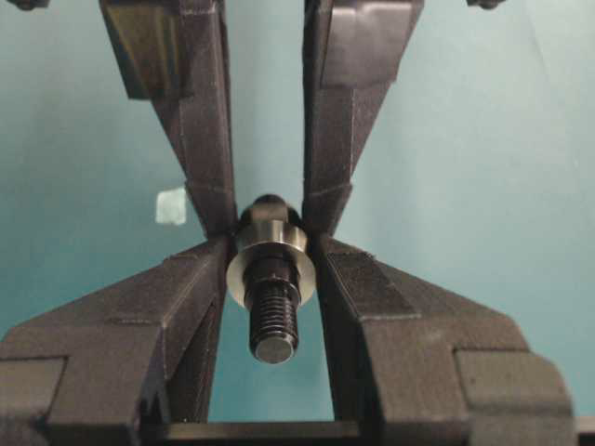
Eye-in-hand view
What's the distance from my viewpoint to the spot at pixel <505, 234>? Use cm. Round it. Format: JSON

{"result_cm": 26}

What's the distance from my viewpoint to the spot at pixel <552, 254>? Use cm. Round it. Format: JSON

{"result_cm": 26}

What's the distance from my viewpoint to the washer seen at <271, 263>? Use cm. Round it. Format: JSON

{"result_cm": 15}

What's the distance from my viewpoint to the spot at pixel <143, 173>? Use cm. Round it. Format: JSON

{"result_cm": 25}

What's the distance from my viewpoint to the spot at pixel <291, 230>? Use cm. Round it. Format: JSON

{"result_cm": 15}

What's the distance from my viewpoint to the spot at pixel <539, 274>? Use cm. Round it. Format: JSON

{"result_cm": 25}

